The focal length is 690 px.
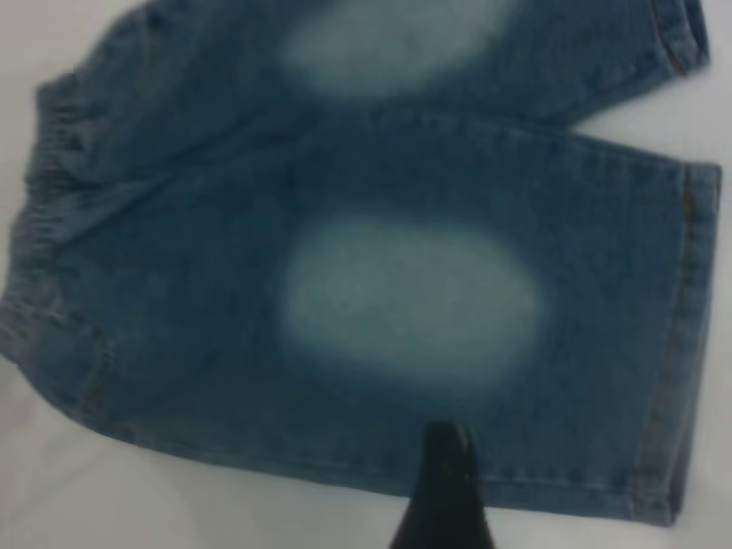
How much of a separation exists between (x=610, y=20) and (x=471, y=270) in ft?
0.54

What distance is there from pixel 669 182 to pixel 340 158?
197 millimetres

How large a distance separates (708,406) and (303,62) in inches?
13.12

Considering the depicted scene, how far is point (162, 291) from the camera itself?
49.3cm

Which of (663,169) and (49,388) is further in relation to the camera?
(49,388)

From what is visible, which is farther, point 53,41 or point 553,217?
point 53,41

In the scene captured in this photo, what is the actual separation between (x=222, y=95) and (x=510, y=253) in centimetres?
24.9

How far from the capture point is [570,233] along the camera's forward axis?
15.23 inches

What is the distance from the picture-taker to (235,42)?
51.9 cm

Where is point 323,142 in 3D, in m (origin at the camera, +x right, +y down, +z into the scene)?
(-0.024, -0.092, 0.463)

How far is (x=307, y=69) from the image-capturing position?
0.49m

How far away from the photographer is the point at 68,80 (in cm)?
58.7

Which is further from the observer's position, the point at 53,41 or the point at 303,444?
the point at 53,41

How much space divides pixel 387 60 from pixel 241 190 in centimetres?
13.2

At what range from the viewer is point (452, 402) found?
1.285 ft

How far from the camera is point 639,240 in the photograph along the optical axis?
0.37m

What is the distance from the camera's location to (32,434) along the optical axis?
51.7 centimetres

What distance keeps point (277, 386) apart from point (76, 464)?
170 millimetres

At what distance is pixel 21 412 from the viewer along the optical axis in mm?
527

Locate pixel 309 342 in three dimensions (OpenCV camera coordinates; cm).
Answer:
(-3.2, 3.9, 43.6)

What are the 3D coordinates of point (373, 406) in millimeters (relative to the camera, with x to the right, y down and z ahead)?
(8, 74, 410)
